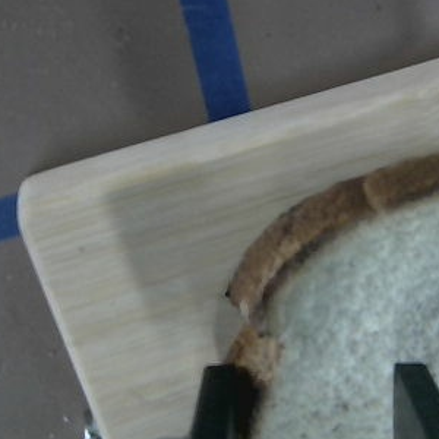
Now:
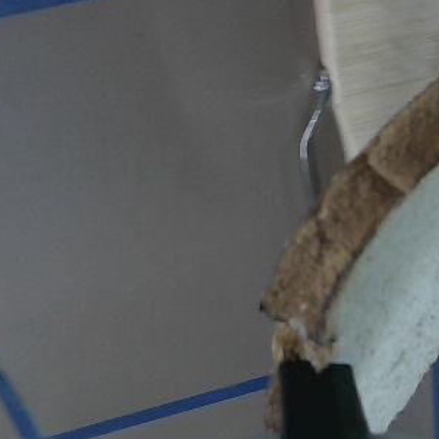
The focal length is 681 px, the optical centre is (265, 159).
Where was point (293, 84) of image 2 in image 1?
[53, 433]
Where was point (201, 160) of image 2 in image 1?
out of view
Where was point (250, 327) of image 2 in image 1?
out of view
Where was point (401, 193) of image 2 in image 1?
moved
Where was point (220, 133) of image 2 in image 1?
out of view
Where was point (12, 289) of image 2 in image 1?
out of view
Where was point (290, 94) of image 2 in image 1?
out of view
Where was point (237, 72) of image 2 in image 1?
out of view
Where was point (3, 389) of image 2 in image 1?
out of view
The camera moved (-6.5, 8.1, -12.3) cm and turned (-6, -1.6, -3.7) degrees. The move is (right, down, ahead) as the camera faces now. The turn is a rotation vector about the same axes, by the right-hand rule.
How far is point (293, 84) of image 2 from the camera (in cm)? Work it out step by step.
In image 1: (53, 433)
Lens distortion: small
Corrected for the turn = (53, 433) rotated by (6, 1.6, 3.7) degrees = (66, 339)
Parallax in y = 339 − 84 = 255 px
Pixels from centre = 339 − 159 = 180 px
Depth = (focal length × move down − pixels from centre × move ahead) / parallax = (681 × 8.1 − 180 × (-12.3)) / 255 = (5516.1 − (-2214)) / 255 = 7730.1 / 255 = 30.3 cm
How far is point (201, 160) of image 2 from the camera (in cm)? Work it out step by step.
In image 1: out of view, so can't triangulate
Depth by eye ≈ 31.0 cm
